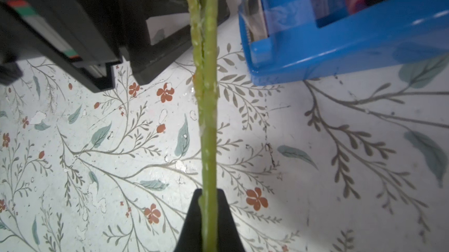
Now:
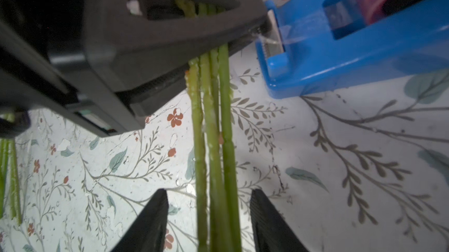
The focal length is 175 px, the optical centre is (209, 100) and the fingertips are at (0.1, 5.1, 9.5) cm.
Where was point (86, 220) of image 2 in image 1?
[66, 196]
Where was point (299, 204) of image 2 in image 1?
[288, 180]
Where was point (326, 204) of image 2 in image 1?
[314, 181]
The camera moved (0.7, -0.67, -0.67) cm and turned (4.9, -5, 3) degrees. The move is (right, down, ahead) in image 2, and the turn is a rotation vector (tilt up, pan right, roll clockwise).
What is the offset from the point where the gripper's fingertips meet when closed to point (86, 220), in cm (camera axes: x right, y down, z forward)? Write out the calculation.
Same point in image 1: (66, 196)
Lens distortion: small
Corrected for the turn = (66, 196) rotated by (-4.9, 5, -3) degrees = (89, 216)
Parallax in y = 216 - 220 = -4 px, too small to triangulate
Depth by eye ≈ 19.6 cm
Right of the camera ≈ -13.7 cm
Down from the camera ≈ 12.6 cm
Offset = (right, down, depth) - fingertips = (-13.7, 12.6, 19.6) - (0.1, 5.1, 9.5) = (-13.8, 7.5, 10.1) cm
Is that point where the fingertips would close? no
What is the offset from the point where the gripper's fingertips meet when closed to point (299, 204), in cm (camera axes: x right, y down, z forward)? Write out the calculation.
Same point in image 1: (288, 180)
Lens distortion: small
Corrected for the turn = (288, 180) rotated by (-4.9, 5, -3) degrees = (316, 198)
Parallax in x = 316 - 299 = 17 px
Pixels from centre = 316 - 209 = 107 px
Depth = (focal length * move right - pixels from centre * move ahead) / parallax = (175 * 0.7 - 107 * (-0.67)) / 17 = (122.5 - (-71.69)) / 17 = 194.19 / 17 = 11.4 cm
Right of the camera ≈ 5.9 cm
Down from the camera ≈ 6.3 cm
Offset = (right, down, depth) - fingertips = (5.9, 6.3, 11.4) - (0.1, 5.1, 9.5) = (5.8, 1.2, 1.9) cm
Is that point where the fingertips would close? no
